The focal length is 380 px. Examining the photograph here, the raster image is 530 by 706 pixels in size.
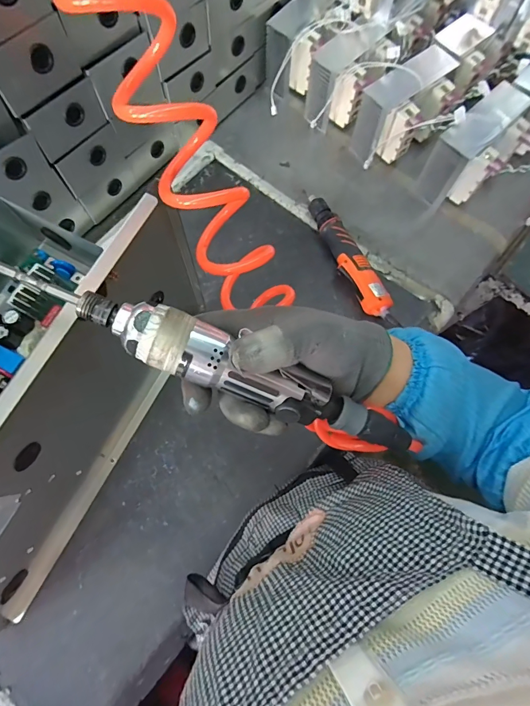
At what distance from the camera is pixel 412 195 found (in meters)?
0.745

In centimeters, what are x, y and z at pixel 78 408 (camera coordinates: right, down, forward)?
(-27.9, 8.3, 56.3)

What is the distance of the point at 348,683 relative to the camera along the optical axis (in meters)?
0.192

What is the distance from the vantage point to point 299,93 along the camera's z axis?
0.784 m

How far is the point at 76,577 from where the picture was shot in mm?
518

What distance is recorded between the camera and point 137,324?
0.239 m

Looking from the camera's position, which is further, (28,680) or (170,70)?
(170,70)

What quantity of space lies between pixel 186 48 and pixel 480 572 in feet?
2.470

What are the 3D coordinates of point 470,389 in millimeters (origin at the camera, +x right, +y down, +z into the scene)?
(173, 31, 316)

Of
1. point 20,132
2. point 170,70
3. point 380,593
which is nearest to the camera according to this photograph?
point 380,593

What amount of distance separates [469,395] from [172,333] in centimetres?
24.7

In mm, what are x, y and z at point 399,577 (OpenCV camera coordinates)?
(82, 137, 228)

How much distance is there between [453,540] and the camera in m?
0.233

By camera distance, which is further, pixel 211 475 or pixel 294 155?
pixel 294 155

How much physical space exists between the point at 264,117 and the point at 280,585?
835 millimetres

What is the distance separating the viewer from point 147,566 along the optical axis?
20.51 inches

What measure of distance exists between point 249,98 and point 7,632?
1010mm

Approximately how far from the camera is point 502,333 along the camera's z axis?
98.1 centimetres

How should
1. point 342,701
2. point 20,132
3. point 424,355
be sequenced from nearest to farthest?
point 342,701
point 424,355
point 20,132

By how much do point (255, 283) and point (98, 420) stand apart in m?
0.344

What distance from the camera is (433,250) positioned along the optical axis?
678mm

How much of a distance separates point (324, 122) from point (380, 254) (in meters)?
0.306
